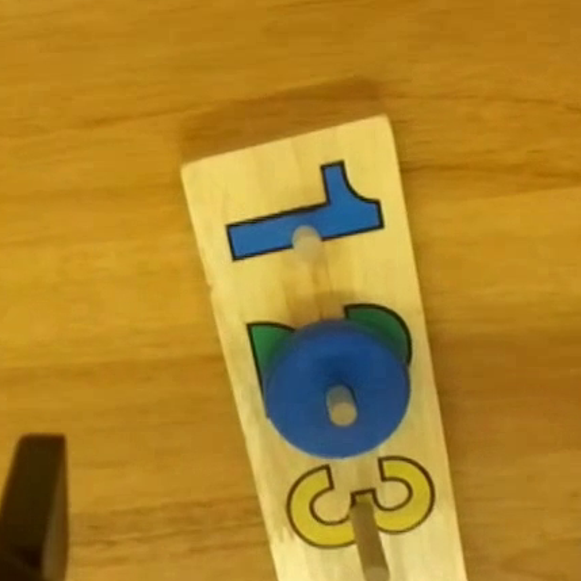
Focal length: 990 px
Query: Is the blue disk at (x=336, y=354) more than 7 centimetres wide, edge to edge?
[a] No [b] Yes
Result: a
